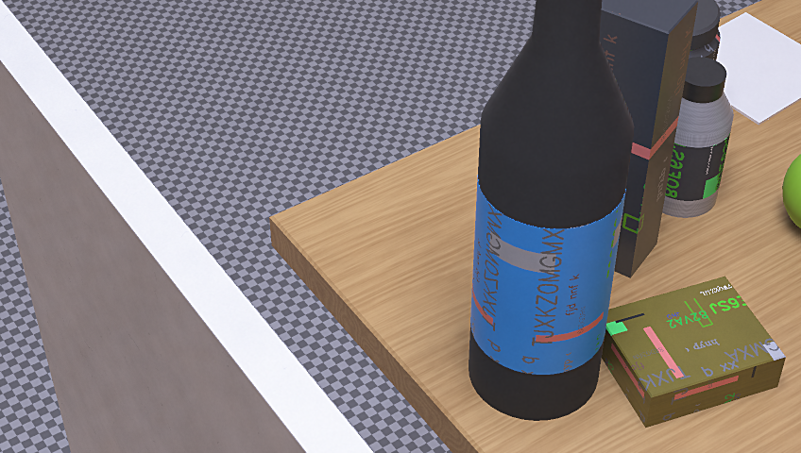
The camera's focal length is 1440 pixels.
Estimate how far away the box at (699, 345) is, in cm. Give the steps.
Real size ≈ 9.1 cm
Edge pixels: (611, 373), (762, 326)
Apparent size = √((762 − 611)² + (373 − 326)²) = 158 px
Distance from the camera = focal length × real size ÷ apparent size = 1440 × 9.1 ÷ 158 = 82.9 cm
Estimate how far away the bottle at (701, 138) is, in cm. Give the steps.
Real size ≈ 10.6 cm
Edge pixels: (688, 217), (715, 60)
Apparent size = √((715 − 688)² + (217 − 60)²) = 159 px
Distance from the camera = focal length × real size ÷ apparent size = 1440 × 10.6 ÷ 159 = 96.0 cm
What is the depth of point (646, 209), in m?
0.864
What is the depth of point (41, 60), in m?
0.689
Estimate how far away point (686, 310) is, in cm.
83.7
